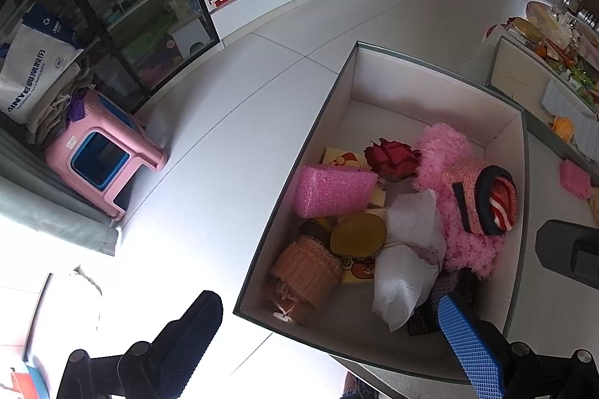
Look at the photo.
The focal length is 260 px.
- the red fabric rose near (392, 160) est. width: 3.5 cm.
- farther one between the red fabric rose near (392, 160) and the pink stool near (116, 154): The pink stool.
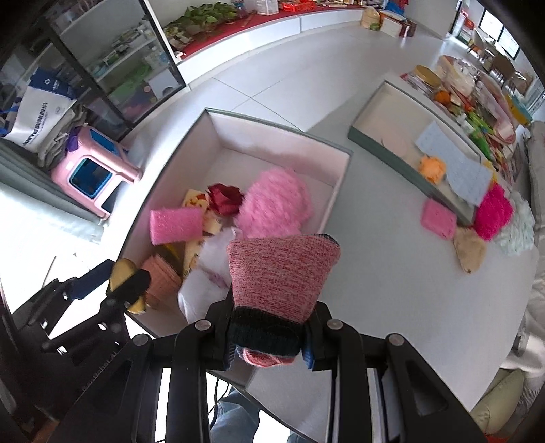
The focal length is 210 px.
- farther one between the box near (228, 148) and the red fabric rose near (226, 199): The box.
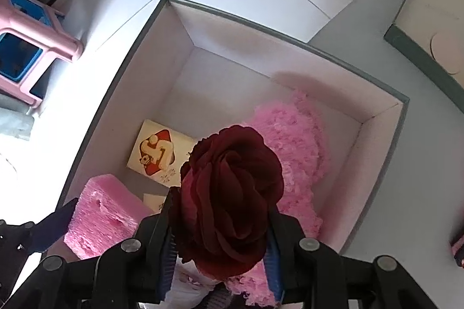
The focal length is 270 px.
- farther one between the box near (199, 68) and the red fabric rose: The box.
